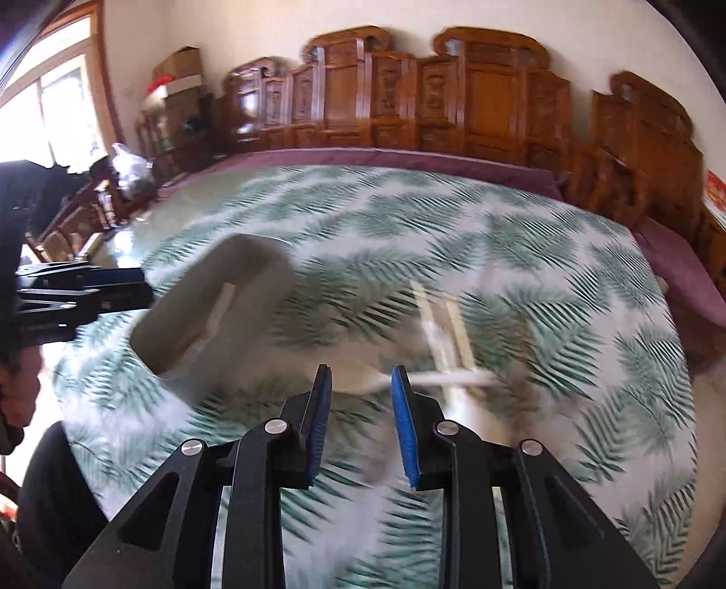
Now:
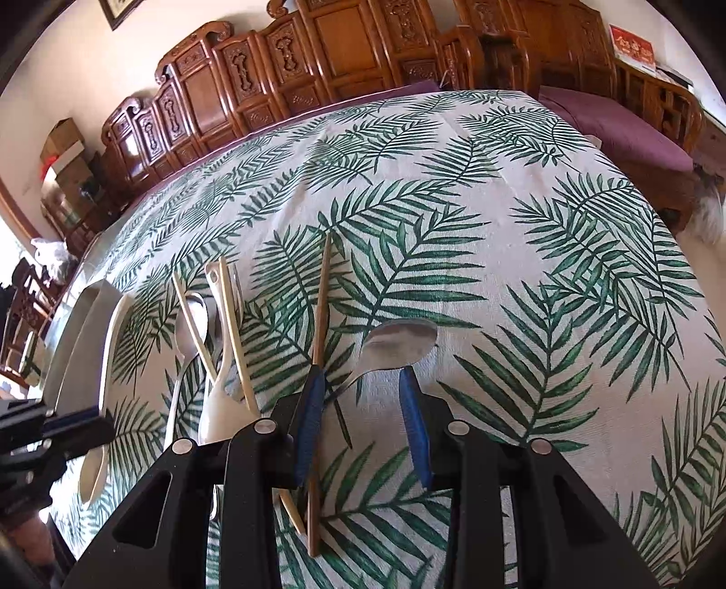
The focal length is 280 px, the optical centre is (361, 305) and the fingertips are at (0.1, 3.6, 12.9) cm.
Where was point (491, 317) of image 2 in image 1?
[597, 397]
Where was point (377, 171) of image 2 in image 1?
[539, 271]
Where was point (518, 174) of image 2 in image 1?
[621, 313]
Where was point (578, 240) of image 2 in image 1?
[641, 368]
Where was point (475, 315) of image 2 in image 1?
[591, 393]
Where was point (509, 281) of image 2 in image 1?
[607, 380]
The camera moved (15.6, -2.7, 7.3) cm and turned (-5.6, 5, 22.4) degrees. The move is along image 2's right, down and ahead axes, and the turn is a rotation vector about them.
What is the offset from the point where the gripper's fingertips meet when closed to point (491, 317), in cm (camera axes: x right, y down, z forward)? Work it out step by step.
Same point in image 1: (597, 397)
Lens distortion: too large to triangulate
Depth ≈ 13.6 cm
Right of the camera ≈ 6.8 cm
Down from the camera ≈ 0.6 cm
From the fingertips = (right, down, depth) - fingertips = (6.8, 0.6, 13.6) - (0.1, 3.6, 12.9) = (6.7, -3.0, 0.7) cm
Would closing now pinch that exact spot? no
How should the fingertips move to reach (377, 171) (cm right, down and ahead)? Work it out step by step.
Same point in image 1: (539, 271)
Lens distortion: too large to triangulate
Depth ≈ 24.9 cm
Right of the camera ≈ 1.5 cm
Down from the camera ≈ -13.1 cm
From the fingertips = (right, down, depth) - fingertips = (1.5, -13.1, 24.9) - (0.1, 3.6, 12.9) = (1.4, -16.7, 12.0) cm
Would closing now pinch that exact spot? no
